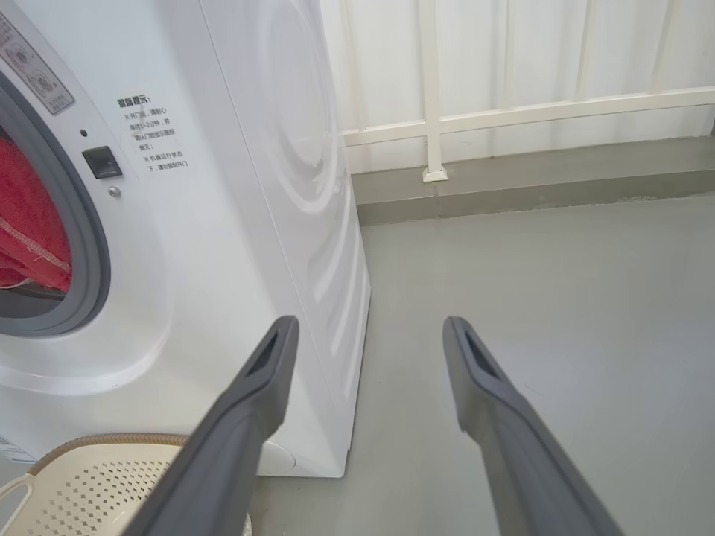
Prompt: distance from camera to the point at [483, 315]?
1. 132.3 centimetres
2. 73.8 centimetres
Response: 2.

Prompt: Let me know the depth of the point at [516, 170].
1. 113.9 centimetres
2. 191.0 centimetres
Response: 1.

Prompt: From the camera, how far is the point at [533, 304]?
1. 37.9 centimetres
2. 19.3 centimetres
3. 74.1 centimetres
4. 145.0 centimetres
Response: 3.

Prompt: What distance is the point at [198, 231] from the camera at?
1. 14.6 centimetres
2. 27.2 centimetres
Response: 2.

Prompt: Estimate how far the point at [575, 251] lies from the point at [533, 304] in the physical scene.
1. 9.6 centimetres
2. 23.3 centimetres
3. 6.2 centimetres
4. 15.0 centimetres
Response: 2.

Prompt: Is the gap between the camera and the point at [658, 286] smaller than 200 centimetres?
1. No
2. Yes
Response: 2.

